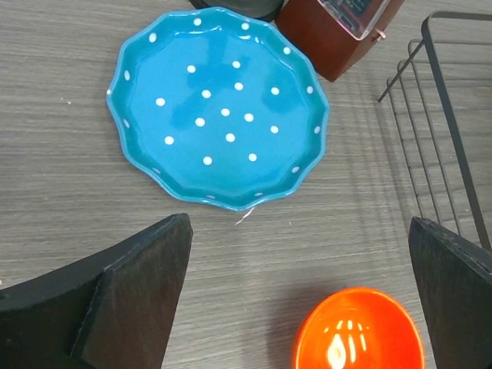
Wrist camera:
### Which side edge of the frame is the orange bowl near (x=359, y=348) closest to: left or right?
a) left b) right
b

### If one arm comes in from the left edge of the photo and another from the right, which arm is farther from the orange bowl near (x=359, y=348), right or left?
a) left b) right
a

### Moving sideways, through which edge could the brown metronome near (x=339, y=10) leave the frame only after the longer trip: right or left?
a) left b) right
a

